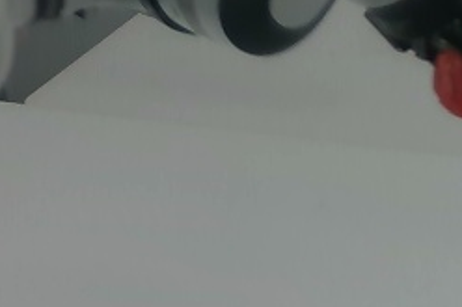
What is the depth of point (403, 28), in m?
0.838
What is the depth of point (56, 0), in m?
0.734
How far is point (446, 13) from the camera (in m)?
0.831
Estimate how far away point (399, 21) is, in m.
0.830
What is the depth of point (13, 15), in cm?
60.7
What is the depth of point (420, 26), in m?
0.834
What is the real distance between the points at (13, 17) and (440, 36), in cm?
37.3
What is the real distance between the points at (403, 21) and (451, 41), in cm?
5.6
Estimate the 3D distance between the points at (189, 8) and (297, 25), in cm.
7.1
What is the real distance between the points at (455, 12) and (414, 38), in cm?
3.6
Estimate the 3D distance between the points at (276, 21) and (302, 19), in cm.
2.0
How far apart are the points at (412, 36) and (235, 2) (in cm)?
19.5
